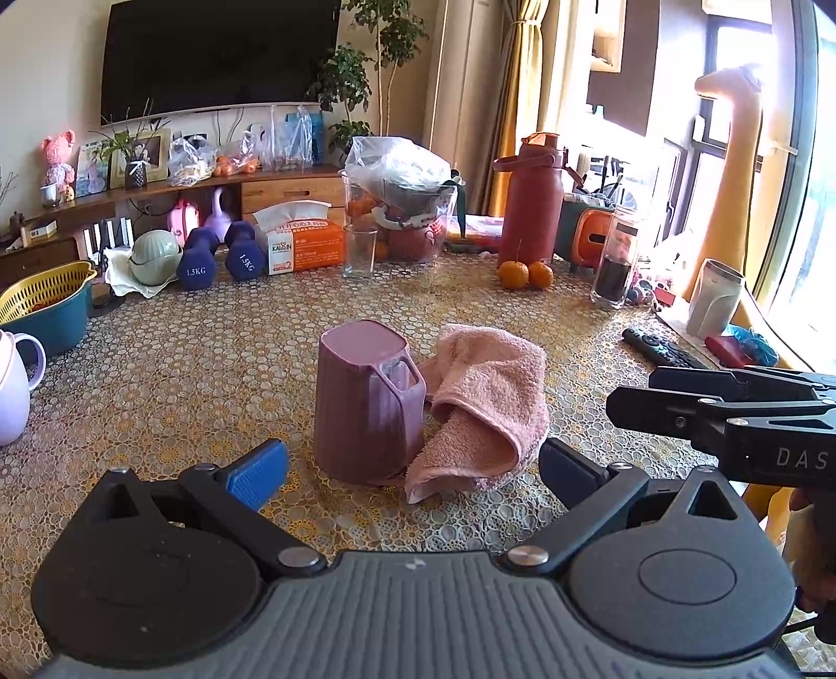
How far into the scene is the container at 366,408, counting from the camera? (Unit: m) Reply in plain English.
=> The estimated depth of the container at 366,408 from the camera is 0.246 m.
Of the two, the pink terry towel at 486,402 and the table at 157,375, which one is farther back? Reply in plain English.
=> In terms of distance to the camera, between the pink terry towel at 486,402 and the table at 157,375 the larger belongs to the table.
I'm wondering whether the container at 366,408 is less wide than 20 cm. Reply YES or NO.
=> YES
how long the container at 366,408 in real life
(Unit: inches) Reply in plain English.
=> Based on the photo, the length of the container at 366,408 is estimated at 4.8 in.
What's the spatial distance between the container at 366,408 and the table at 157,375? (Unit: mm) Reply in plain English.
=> The real-world distance between the container at 366,408 and the table at 157,375 is approximately 267 mm.
